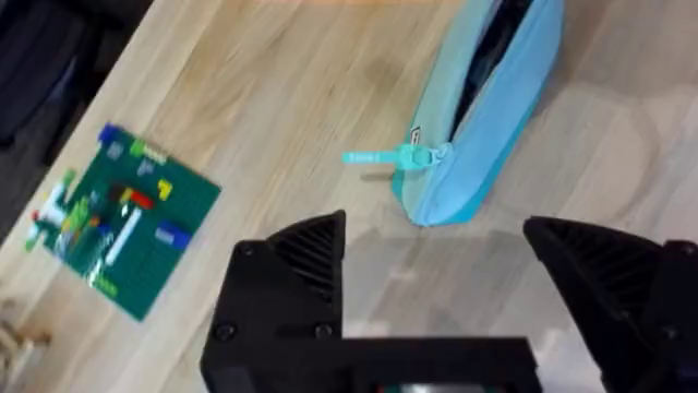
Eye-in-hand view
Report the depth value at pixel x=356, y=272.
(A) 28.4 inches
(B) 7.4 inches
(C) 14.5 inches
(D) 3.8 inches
C
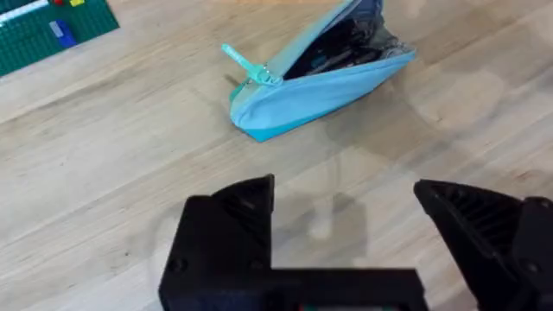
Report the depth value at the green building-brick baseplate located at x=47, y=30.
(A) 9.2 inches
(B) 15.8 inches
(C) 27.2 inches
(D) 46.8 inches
B
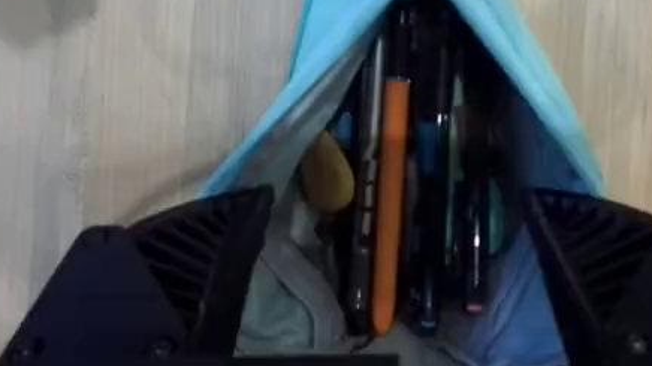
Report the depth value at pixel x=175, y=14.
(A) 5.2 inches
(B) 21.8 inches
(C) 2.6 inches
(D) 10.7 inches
D
